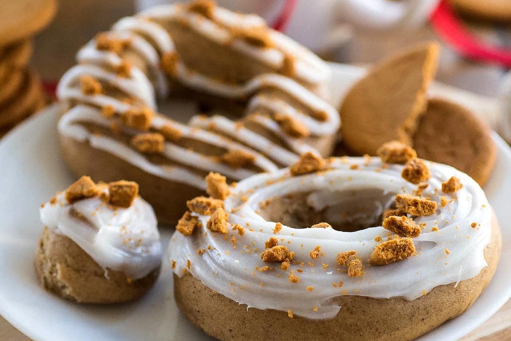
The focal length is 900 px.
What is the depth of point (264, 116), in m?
0.292
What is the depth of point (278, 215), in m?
0.249
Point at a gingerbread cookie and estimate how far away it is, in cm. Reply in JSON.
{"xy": [388, 100], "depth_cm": 30.2}
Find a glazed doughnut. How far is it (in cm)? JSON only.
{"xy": [98, 242], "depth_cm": 23.9}
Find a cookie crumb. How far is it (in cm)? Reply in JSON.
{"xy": [392, 251], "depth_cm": 21.7}
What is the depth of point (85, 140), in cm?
28.7
